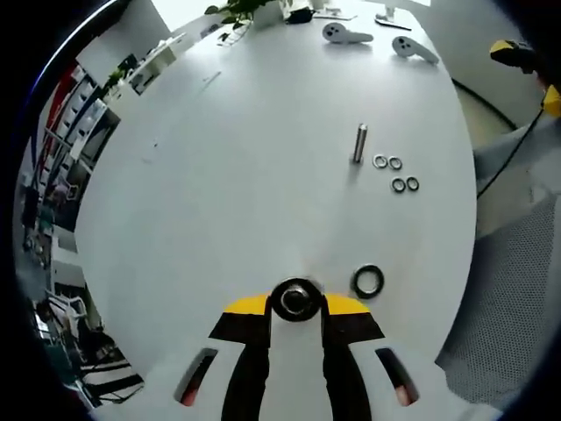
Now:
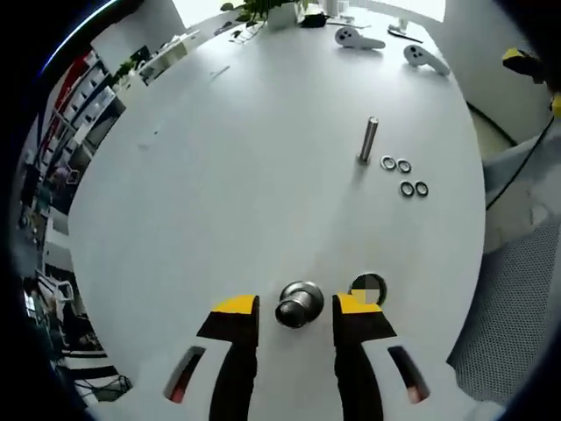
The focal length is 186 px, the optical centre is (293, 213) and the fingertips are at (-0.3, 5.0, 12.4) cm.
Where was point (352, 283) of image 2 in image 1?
[352, 275]
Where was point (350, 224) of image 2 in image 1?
[348, 222]
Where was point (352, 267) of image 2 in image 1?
[352, 261]
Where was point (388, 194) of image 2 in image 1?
[381, 191]
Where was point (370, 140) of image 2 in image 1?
[361, 145]
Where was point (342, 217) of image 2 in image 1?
[340, 216]
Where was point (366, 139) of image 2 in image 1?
[358, 143]
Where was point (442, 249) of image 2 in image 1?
[432, 240]
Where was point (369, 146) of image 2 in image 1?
[361, 149]
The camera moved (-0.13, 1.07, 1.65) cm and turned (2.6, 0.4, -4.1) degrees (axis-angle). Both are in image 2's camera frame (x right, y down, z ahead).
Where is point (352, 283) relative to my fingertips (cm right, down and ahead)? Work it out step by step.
Match in image 1: (352, 275)
Lens distortion: small
With the camera's turn undone = (352, 275) rotated by (-2.6, -0.4, 4.1) degrees = (347, 288)
Parallax in x = 347 - 352 = -5 px, too small to triangulate
Estimated depth ~ 15.0 cm
Right of the camera ~ 5.2 cm
Down from the camera ~ 6.2 cm
Offset = (right, down, depth) - fingertips = (5.2, 6.2, 15.0) - (-0.3, 5.0, 12.4) = (5.5, 1.2, 2.6) cm
Between the fingers? no
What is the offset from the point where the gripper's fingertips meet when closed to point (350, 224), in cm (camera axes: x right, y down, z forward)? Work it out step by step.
Match in image 1: (348, 222)
Lens distortion: small
With the camera's turn undone = (348, 222) rotated by (-2.6, -0.4, 4.1) degrees = (346, 234)
Parallax in y = 234 - 224 = 10 px
Pixels from centre = 234 - 213 = 21 px
Depth = (focal length * move down - pixels from centre * move ahead) / parallax = (186 * 1.07 - 21 * 1.65) / 10 = (199.02 - 34.65) / 10 = 164.37 / 10 = 16.4 cm
Right of the camera ~ 5.2 cm
Down from the camera ~ 1.0 cm
Offset = (right, down, depth) - fingertips = (5.2, 1.0, 16.4) - (-0.3, 5.0, 12.4) = (5.5, -4.0, 4.0) cm
Between the fingers? no
